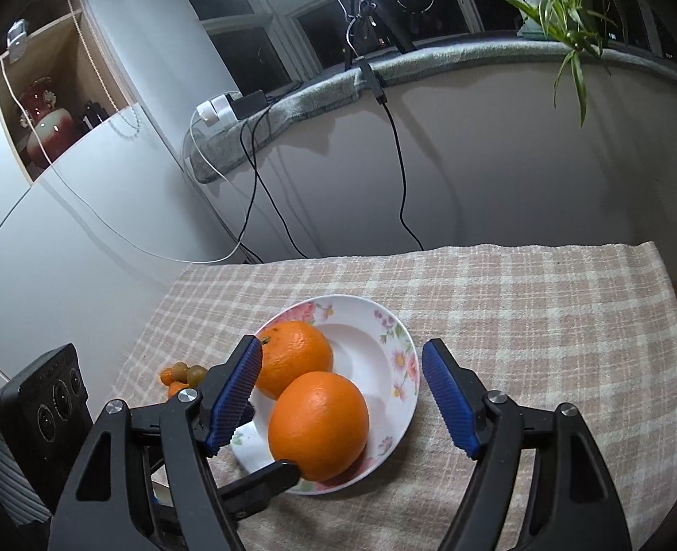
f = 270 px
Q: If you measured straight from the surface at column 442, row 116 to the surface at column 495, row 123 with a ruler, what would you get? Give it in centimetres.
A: Roughly 7.2cm.
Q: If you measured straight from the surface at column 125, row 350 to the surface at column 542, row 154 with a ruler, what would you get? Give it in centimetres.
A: Roughly 79.7cm.
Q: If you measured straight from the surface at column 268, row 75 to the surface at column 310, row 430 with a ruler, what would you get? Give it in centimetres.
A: Roughly 115.3cm.
